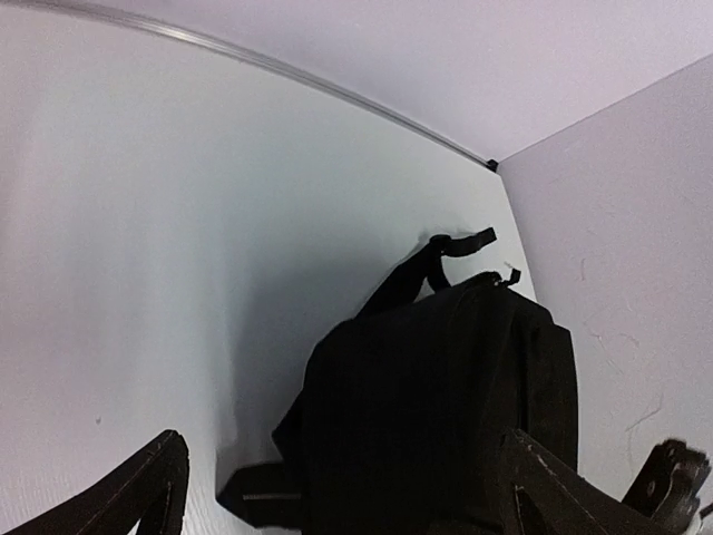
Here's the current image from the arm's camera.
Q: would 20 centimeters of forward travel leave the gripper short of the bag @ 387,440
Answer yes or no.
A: No
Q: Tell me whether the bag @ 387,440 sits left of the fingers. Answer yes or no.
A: No
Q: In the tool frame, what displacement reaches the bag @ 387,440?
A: Right: 2.5 centimeters, down: 11.2 centimeters and forward: 8.9 centimeters
